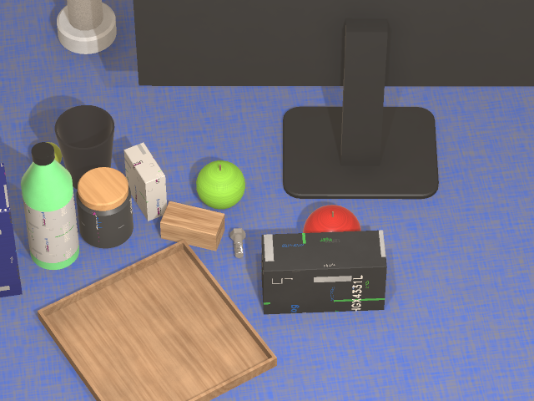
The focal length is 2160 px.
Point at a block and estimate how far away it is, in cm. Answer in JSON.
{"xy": [193, 225], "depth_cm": 296.3}
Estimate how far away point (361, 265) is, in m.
2.84
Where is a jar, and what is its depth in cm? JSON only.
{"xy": [104, 207], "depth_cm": 291.4}
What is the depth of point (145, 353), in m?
2.87
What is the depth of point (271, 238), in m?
2.87
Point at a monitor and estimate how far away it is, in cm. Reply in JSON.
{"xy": [350, 60], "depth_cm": 290.2}
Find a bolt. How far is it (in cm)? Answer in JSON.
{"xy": [238, 241], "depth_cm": 297.3}
